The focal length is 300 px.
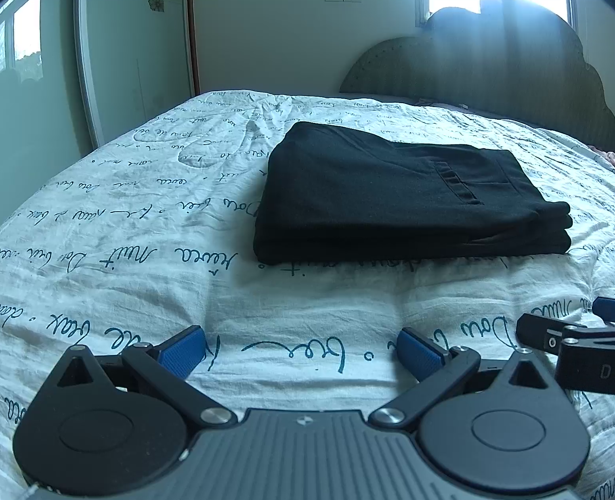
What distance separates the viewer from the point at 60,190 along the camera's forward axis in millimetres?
259

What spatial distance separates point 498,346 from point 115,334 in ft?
0.706

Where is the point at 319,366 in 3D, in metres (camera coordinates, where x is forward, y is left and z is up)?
(0.127, -0.005, -0.053)

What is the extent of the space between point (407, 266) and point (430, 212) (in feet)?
0.129

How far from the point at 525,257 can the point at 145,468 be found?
9.97 inches

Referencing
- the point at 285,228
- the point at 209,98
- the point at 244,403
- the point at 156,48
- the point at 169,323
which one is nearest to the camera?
the point at 244,403

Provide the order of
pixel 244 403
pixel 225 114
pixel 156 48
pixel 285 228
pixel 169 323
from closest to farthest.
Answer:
pixel 244 403, pixel 169 323, pixel 285 228, pixel 225 114, pixel 156 48

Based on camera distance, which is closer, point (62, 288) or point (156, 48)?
point (62, 288)

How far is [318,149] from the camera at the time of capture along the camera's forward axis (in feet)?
0.811

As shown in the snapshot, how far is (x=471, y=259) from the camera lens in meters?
0.185

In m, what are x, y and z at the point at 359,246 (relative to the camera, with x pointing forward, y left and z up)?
(0.176, -0.031, 0.002)

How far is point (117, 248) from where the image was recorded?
18.9 cm

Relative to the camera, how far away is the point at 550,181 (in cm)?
33.8

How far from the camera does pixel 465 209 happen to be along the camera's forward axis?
18.6 cm

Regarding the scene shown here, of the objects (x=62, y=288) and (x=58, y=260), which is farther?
(x=58, y=260)

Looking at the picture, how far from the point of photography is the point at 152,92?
0.938 metres

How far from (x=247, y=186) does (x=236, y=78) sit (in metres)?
1.331

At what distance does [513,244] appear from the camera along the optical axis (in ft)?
0.600

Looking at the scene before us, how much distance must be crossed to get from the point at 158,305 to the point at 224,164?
211mm

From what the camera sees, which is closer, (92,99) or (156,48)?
(92,99)

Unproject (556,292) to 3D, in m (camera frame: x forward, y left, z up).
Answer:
(0.156, -0.182, -0.028)

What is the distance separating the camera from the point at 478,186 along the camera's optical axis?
0.228 meters

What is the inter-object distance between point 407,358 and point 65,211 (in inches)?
12.89
